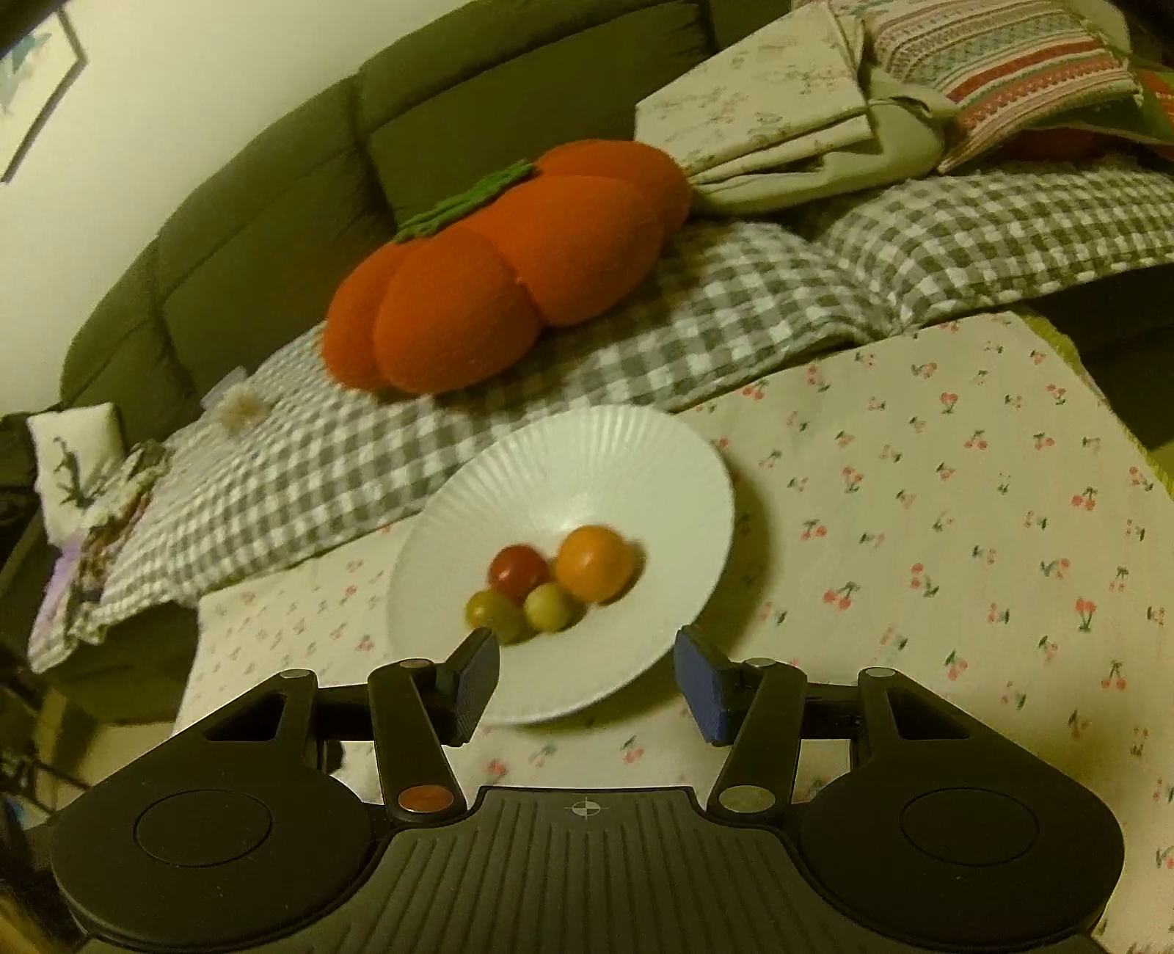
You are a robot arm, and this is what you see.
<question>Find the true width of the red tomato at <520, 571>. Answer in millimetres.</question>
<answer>32 millimetres</answer>
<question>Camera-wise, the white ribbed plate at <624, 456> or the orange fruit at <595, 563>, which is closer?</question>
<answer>the orange fruit</answer>
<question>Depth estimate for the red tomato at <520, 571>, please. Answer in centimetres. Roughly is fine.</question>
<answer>30 centimetres</answer>
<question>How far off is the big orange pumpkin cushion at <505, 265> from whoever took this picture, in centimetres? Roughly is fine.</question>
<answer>35 centimetres</answer>
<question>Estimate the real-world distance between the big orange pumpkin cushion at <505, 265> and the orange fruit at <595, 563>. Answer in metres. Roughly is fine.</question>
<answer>0.22 metres</answer>
